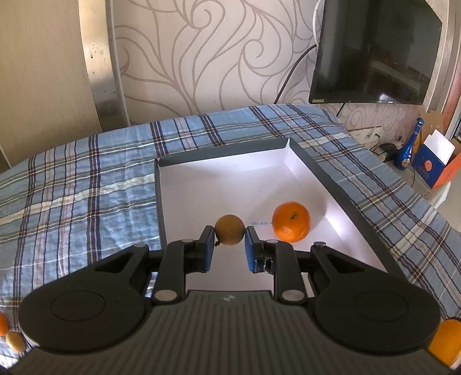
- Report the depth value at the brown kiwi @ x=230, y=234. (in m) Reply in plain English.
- The brown kiwi @ x=230, y=234 sits 0.143 m from the camera.
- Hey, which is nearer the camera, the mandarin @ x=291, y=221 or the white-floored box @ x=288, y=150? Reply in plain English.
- Between the mandarin @ x=291, y=221 and the white-floored box @ x=288, y=150, the one more in the foreground is the mandarin.
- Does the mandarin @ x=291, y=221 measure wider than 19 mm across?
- Yes.
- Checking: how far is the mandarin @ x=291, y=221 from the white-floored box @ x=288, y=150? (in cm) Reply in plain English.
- The mandarin @ x=291, y=221 and the white-floored box @ x=288, y=150 sit about 12.0 cm from each other.
